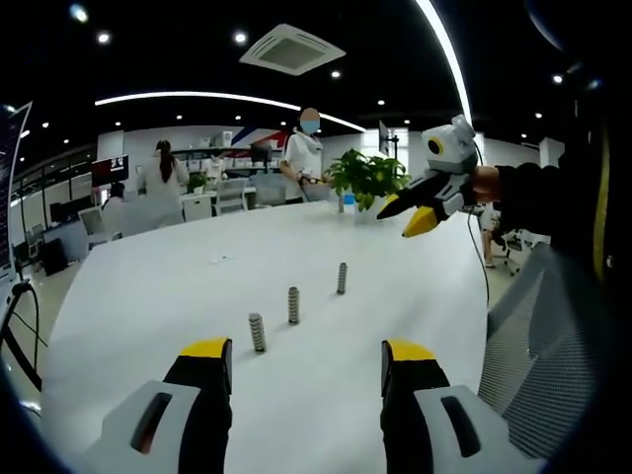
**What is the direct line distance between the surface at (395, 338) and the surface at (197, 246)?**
Roughly 24.0 in

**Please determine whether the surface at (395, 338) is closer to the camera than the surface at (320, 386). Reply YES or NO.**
NO

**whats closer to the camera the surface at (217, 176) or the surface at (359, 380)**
The surface at (359, 380)

